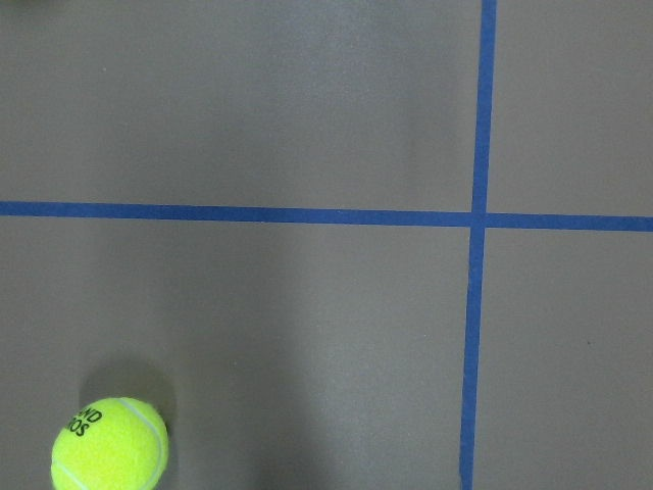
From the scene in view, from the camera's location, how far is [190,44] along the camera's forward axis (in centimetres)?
31.9

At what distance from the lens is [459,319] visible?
13.02 inches

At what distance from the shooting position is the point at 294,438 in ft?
1.104

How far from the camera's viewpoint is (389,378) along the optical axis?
1.095 ft

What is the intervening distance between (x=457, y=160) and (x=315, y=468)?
0.239m

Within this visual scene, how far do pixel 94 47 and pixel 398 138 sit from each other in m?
0.216

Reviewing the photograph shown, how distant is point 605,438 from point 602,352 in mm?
63

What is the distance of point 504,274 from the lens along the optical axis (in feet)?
1.077

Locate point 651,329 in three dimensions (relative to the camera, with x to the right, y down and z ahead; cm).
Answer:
(22.9, 6.1, 33.0)

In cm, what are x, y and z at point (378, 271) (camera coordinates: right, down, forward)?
(3.6, 1.9, 32.9)

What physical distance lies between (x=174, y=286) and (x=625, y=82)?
340 millimetres

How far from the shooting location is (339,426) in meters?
0.336

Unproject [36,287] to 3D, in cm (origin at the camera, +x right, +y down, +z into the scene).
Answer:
(-20.5, 3.1, 33.1)

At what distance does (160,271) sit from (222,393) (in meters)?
0.097

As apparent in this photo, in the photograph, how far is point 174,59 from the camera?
32.0 centimetres

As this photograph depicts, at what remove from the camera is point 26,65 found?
32.1cm

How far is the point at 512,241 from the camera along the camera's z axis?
327 mm

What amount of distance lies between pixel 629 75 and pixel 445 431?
27.7 cm
